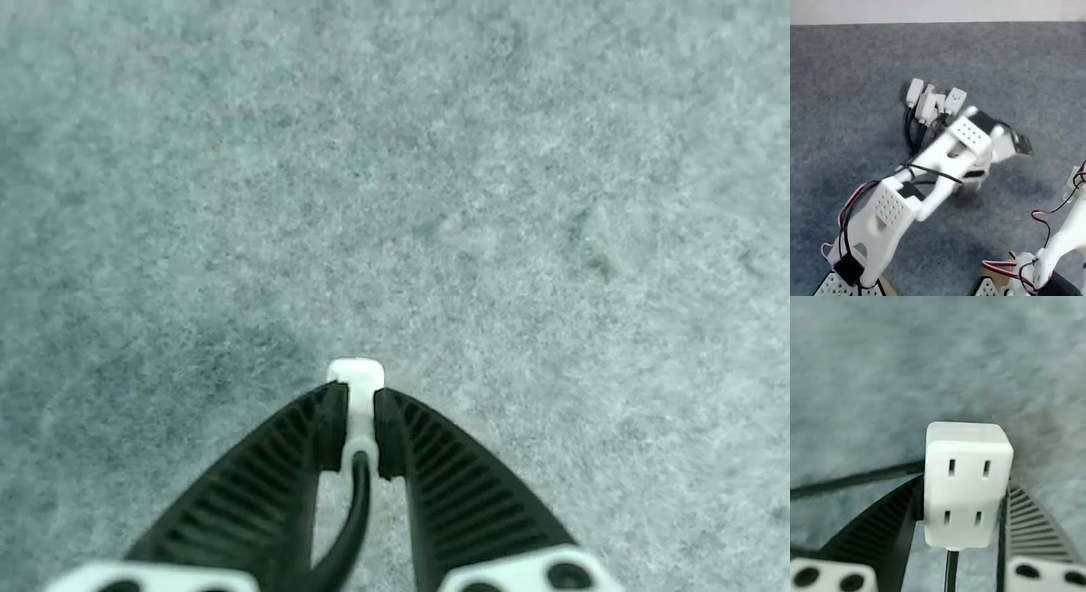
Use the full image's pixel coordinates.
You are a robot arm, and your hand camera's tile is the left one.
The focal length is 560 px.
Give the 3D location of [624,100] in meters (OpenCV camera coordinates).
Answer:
(0.067, -0.061, 0.173)

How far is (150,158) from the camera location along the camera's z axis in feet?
0.541

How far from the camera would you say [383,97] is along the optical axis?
0.168 meters

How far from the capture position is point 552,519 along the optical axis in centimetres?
8.6

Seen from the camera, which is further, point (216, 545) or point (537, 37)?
point (537, 37)

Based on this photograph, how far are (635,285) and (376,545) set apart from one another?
0.116 m

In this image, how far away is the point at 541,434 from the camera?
7.05 inches

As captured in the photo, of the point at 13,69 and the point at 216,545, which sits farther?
the point at 13,69

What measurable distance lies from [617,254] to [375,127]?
0.085 metres

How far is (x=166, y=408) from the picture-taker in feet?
0.561

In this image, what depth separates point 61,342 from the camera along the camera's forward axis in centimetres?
16.7

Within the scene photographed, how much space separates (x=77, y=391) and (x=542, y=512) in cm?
14.6

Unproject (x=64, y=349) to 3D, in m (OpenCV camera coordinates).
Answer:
(-0.103, 0.016, 0.167)

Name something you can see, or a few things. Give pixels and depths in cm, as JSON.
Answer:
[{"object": "small white two-prong plug", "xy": [357, 375], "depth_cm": 14.4}]

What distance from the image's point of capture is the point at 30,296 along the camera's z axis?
0.542ft

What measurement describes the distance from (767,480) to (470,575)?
15.6cm

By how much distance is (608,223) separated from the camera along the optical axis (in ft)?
0.576
